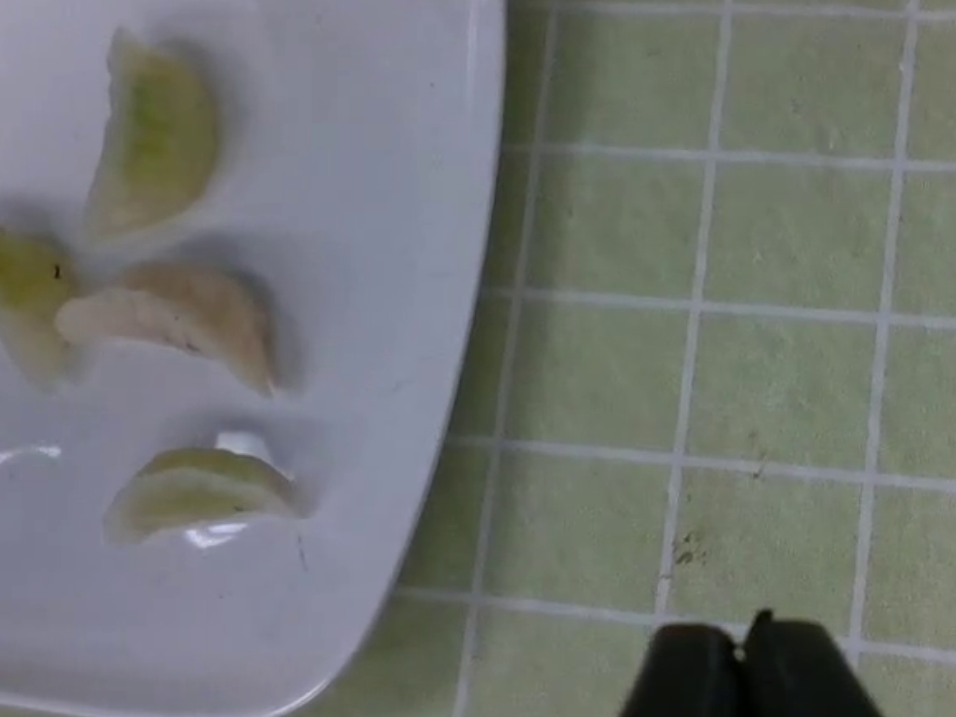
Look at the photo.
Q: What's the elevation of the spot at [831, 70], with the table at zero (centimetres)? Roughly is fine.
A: 0 cm
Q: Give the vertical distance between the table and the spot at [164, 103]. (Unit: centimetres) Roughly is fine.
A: 2 cm
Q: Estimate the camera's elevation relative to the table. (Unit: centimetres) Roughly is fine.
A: 36 cm
